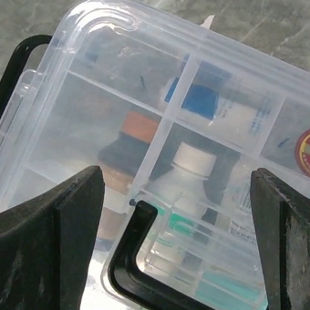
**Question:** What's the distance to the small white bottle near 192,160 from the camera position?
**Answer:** The depth is 159 mm.

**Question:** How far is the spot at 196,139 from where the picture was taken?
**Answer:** 158 mm, roughly.

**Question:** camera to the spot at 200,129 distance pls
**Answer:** 157 mm, roughly.

